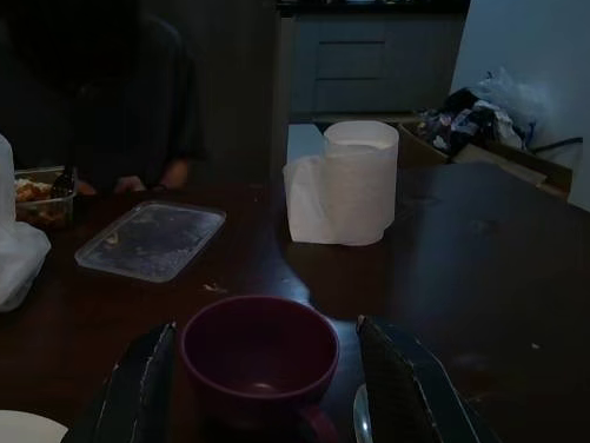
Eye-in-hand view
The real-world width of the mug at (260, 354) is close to 7.9 centimeters.
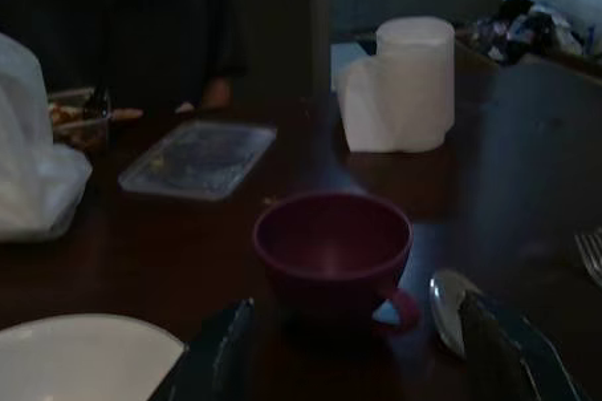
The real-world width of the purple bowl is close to 7.8 centimeters.
